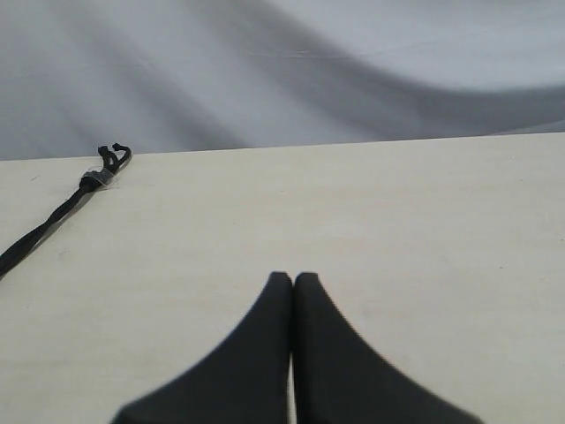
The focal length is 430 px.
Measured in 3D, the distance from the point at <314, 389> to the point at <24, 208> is 621 mm.
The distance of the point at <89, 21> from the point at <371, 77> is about 561 mm.
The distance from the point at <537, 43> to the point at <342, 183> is 527 mm.
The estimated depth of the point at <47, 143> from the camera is 996 mm.
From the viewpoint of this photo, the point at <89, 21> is 853 mm away.
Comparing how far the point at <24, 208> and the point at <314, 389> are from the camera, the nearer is the point at <314, 389>.
